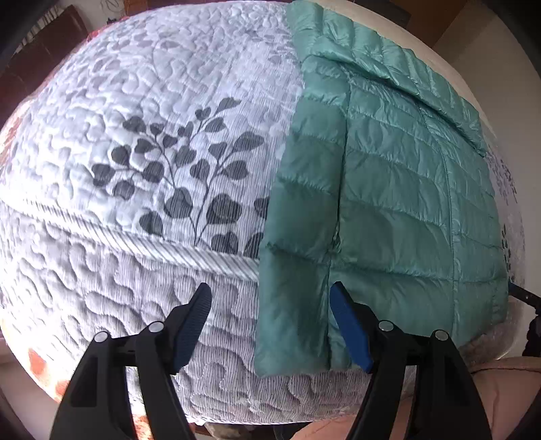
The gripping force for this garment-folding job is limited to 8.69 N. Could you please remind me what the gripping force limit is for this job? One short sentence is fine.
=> The gripping force limit is 8.69 N.
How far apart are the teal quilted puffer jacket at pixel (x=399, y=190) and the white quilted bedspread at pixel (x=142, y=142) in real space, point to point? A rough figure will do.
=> 23 cm
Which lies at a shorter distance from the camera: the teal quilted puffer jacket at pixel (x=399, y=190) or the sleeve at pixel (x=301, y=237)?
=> the sleeve
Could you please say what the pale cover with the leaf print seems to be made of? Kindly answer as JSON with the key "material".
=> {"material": "quilted fabric"}
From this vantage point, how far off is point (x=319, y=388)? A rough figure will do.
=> 12 cm
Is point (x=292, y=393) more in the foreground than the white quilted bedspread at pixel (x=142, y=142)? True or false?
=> true
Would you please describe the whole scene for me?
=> A teal garment with stitched, padded sections is laid out on a pale quilted cover decorated with dark grey leafy branches. Two black grippers reach in from the bottom edge of the view.
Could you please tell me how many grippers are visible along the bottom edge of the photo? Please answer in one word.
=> Two
